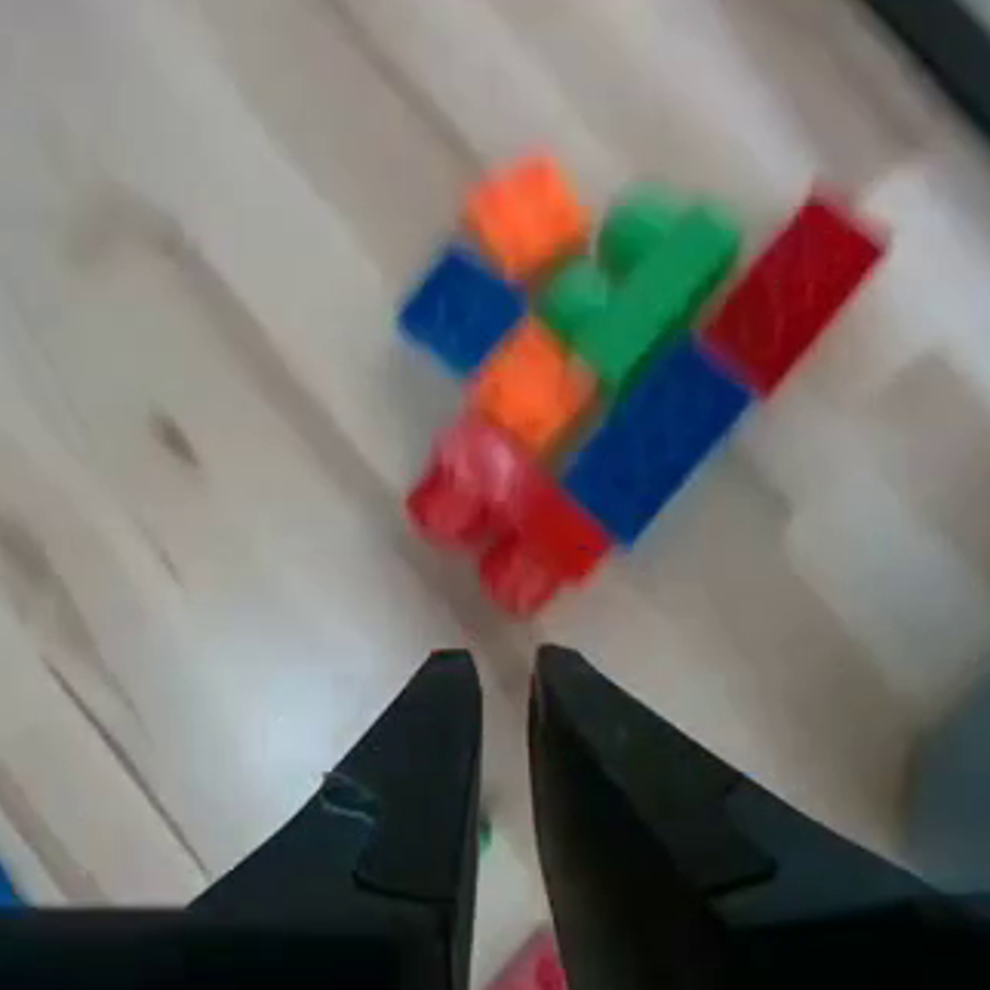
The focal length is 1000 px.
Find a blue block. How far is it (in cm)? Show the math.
Position in the image: (687, 401)
Edges: (589, 512), (717, 363)
Apparent span = √((717 − 589)² + (512 − 363)²) = 196 px
Actual span ≈ 6.2 cm
Depth = focal length × actual span ÷ apparent span = 1000 × 6.2 ÷ 196 = 31.6 cm
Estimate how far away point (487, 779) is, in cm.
33.5
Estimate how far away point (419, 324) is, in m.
0.33
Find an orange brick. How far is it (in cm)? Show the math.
Position in the image: (524, 210)
Edges: (481, 244), (574, 190)
Apparent span = √((574 − 481)² + (244 − 190)²) = 108 px
Actual span ≈ 3.5 cm
Depth = focal length × actual span ÷ apparent span = 1000 × 3.5 ÷ 108 = 32.4 cm
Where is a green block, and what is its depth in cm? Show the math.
Position in the image: (659, 296)
Edges: (590, 365), (734, 221)
Apparent span = √((734 − 590)² + (365 − 221)²) = 204 px
Actual span ≈ 6.3 cm
Depth = focal length × actual span ÷ apparent span = 1000 × 6.3 ÷ 204 = 30.9 cm
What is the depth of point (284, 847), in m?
0.07
